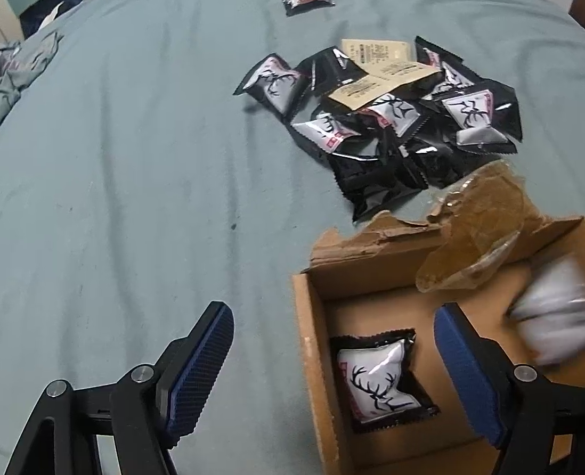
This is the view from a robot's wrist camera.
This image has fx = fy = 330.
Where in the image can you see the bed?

column 126, row 186

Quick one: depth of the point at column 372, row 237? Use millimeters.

That's 148 mm.

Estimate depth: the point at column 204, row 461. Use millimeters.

The depth is 188 mm.

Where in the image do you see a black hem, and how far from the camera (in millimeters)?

There isn't a black hem in this view.

